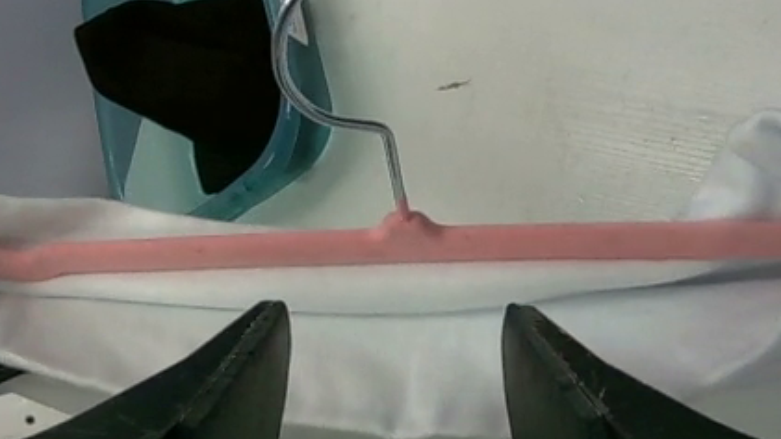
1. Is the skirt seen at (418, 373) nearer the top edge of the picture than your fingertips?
No.
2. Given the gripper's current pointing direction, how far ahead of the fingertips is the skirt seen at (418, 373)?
0.010 meters.
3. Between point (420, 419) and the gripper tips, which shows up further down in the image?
Point (420, 419).
